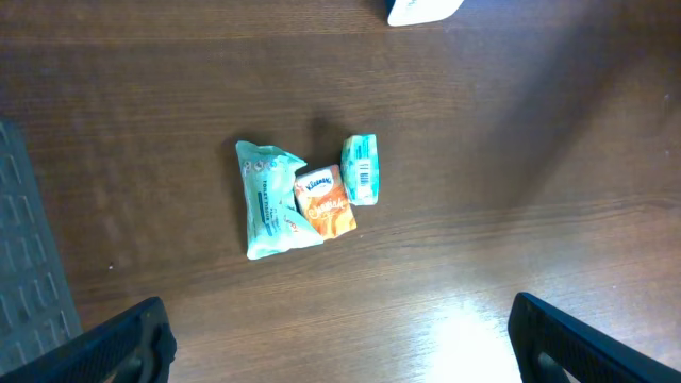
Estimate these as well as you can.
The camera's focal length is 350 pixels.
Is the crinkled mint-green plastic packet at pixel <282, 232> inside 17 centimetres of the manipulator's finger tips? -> No
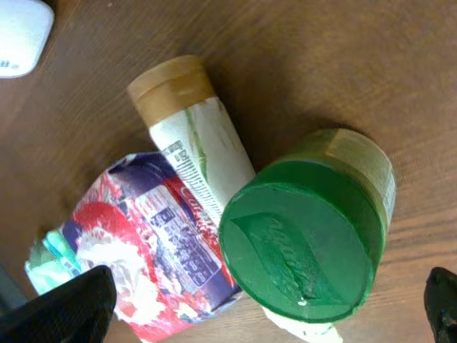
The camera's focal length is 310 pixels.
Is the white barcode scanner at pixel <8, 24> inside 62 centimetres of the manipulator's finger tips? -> Yes
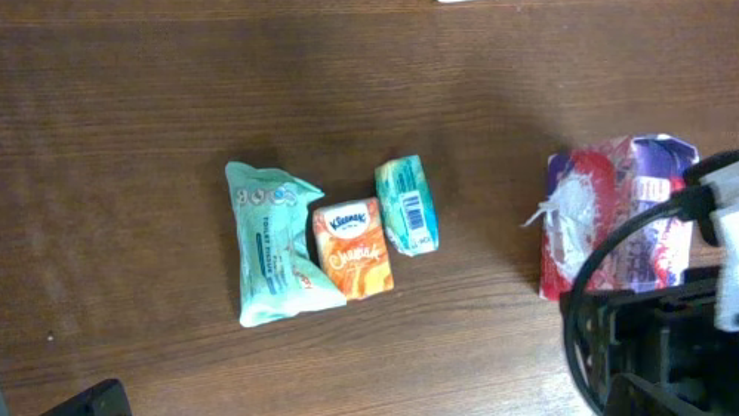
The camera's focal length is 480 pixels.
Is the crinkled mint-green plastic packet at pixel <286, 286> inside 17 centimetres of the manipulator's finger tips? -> No
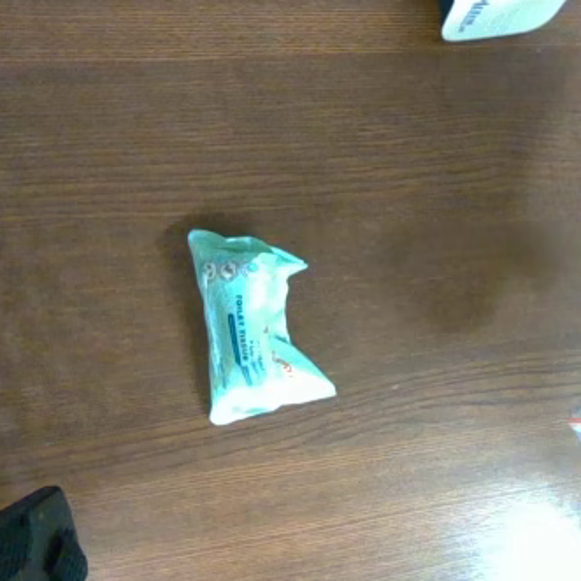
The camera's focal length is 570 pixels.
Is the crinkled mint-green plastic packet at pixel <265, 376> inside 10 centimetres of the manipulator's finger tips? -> No
